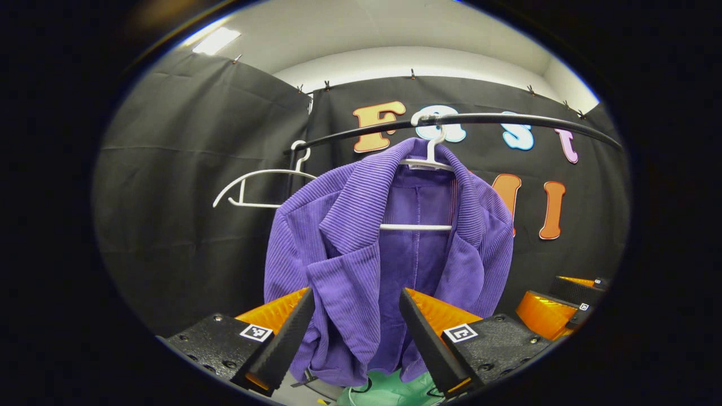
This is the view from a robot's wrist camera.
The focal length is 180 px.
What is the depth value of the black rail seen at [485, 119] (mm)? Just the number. 179
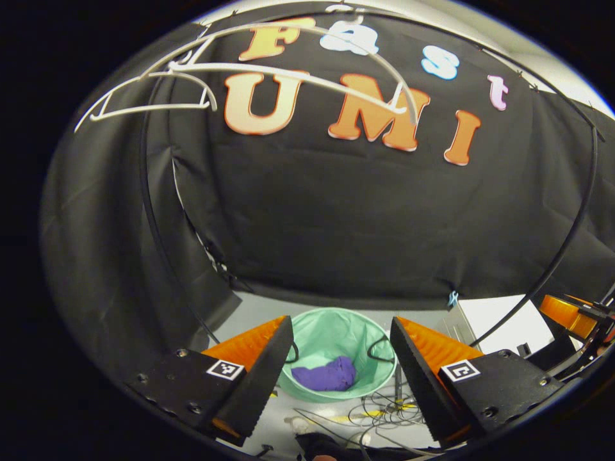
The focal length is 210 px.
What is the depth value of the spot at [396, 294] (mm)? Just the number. 1166
